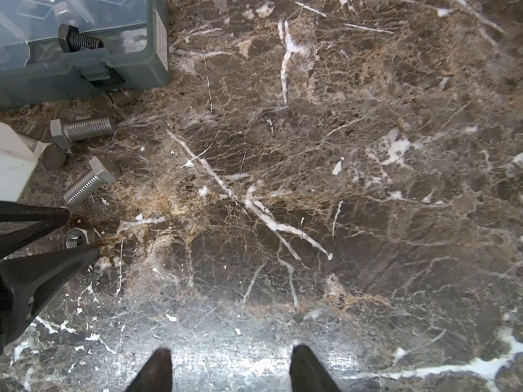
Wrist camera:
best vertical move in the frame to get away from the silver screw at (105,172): down
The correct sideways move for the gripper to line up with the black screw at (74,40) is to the left.
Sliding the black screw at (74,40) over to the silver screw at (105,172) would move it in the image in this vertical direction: down.
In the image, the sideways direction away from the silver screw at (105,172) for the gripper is right.
